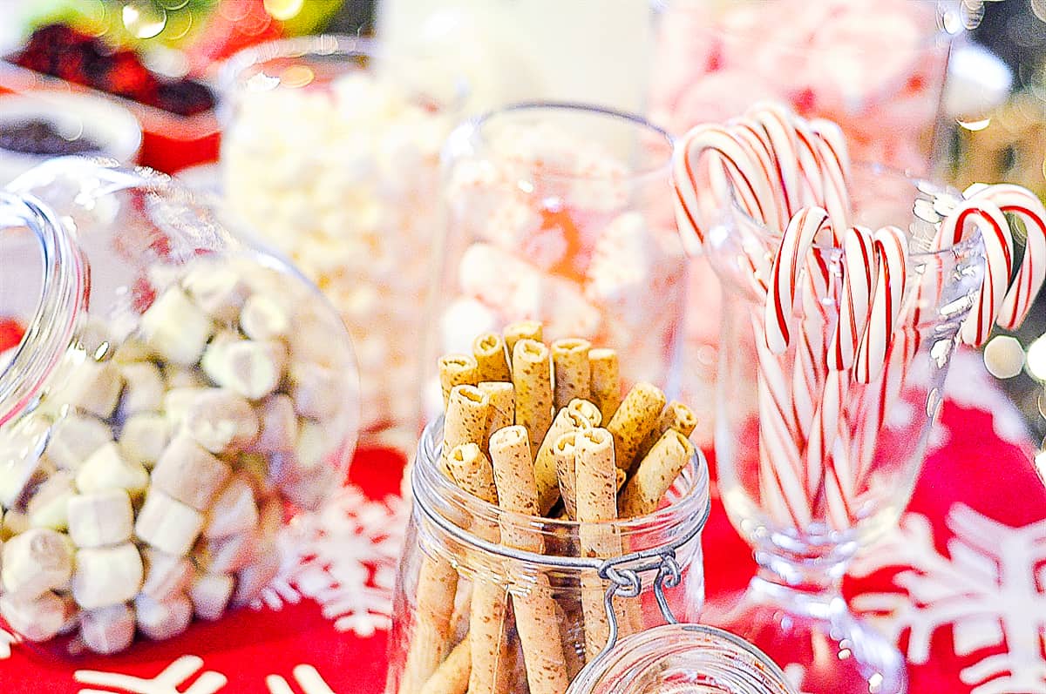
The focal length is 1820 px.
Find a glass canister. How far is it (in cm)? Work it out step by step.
Location: (347, 192)
Opposite edges: (307, 39), (413, 440)
Apparent size = √((413 − 307)² + (440 − 39)²) = 415 px
Physical size ≈ 21.0 cm
Distance = focal length × physical size / apparent size = 1820 × 21.0 / 415 = 92.1 cm
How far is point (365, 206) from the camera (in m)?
0.897
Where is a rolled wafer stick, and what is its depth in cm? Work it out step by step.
Location: (597, 531)
Opposite edges: (593, 428), (597, 654)
Apparent size = √((597 − 593)² + (654 − 428)²) = 226 px
Physical size ≈ 8.0 cm
Distance = focal length × physical size / apparent size = 1820 × 8.0 / 226 = 64.4 cm
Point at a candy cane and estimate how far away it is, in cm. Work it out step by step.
Location: (789, 274)
Opposite edges: (770, 350), (807, 207)
Apparent size = √((807 − 770)² + (350 − 207)²) = 148 px
Physical size ≈ 5.7 cm
Distance = focal length × physical size / apparent size = 1820 × 5.7 / 148 = 70.1 cm
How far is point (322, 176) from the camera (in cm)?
89.4
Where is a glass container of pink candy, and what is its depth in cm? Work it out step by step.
Location: (561, 235)
Opposite edges: (474, 120), (673, 380)
Apparent size = √((673 − 474)² + (380 − 120)²) = 327 px
Physical size ≈ 15.5 cm
Distance = focal length × physical size / apparent size = 1820 × 15.5 / 327 = 86.3 cm
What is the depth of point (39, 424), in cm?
71.5
